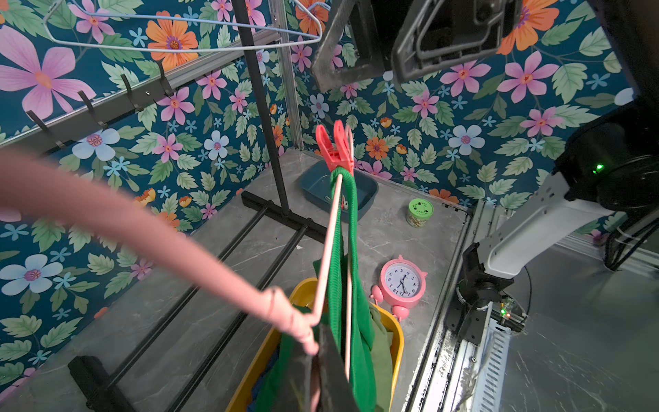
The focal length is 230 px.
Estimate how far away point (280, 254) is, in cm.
68.1
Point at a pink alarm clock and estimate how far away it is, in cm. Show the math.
Pixel: (401, 288)
Edge pixels: (388, 302), (414, 264)
Size in pixels = √((414 − 388)² + (302 − 264)²) = 46 px
True size ≈ 11.5 cm
Distance = focal length × true size / size in pixels = 230 × 11.5 / 46 = 57.5 cm
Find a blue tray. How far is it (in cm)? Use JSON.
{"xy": [314, 181], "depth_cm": 84.4}
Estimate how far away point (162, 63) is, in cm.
53.2
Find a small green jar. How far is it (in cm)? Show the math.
Pixel: (419, 210)
Edge pixels: (412, 226), (425, 200)
Size in pixels = √((425 − 412)² + (226 − 200)²) = 29 px
True size ≈ 8.3 cm
Distance = focal length × true size / size in pixels = 230 × 8.3 / 29 = 65.8 cm
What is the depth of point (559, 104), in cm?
49.8
